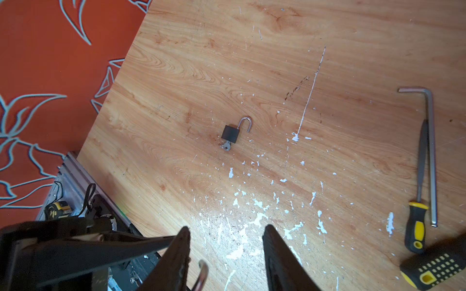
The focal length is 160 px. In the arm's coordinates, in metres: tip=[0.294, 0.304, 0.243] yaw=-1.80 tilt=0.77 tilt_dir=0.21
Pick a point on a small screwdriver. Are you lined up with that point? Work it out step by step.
Small screwdriver: at (415, 237)
Where the gripper would land, going straight down: (273, 195)
Gap right in the image ≈ 0.181 m
Gap up in the image ≈ -0.043 m
Image right, in the arm's axes = (cos(yaw), sin(yaw)) = (cos(-1.80), sin(-1.80)) = (-0.227, -0.974)
Image up, in the arm's axes = (-sin(yaw), cos(yaw)) = (0.974, -0.227)
Move = gap right × image right + gap up × image up = 0.181 × (-0.227, -0.974) + (-0.043) × (0.974, -0.227) = (-0.083, -0.167) m
New position = tip + move = (0.294, 0.304) + (-0.083, -0.167) = (0.211, 0.137) m
Length of the move = √((-0.083)² + (-0.167)²) = 0.186 m
Lined up (within 0.02 m)? 0.186 ≥ 0.02, so no
